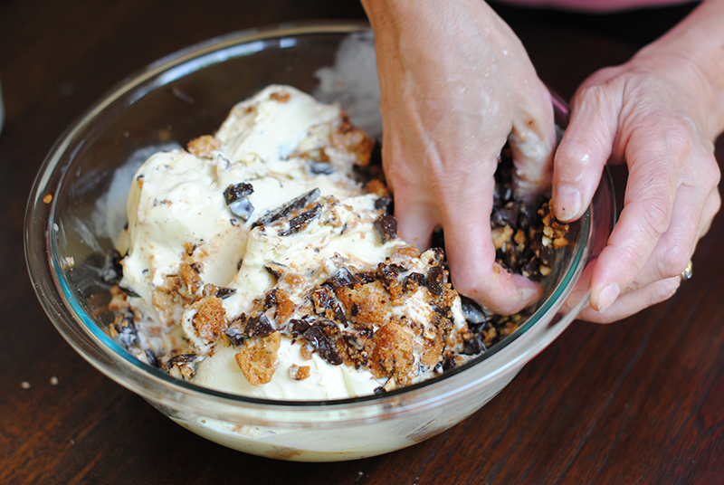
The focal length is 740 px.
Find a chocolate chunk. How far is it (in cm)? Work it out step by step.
Location: (288, 208)
Edge pixels: (252, 226), (319, 192)
Size in the image = √((319 - 252)² + (226 - 192)²) = 75 px
True size ≈ 3.4 cm
Depth = focal length × true size / size in the image = 740 × 3.4 / 75 = 33.5 cm
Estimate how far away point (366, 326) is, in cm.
29.8
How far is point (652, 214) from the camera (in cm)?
30.0
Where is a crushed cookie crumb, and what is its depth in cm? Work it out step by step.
Location: (260, 358)
Edge pixels: (249, 383), (276, 331)
Size in the image = √((276 - 249)² + (383 - 331)²) = 59 px
True size ≈ 2.3 cm
Depth = focal length × true size / size in the image = 740 × 2.3 / 59 = 28.8 cm
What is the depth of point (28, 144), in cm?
45.9
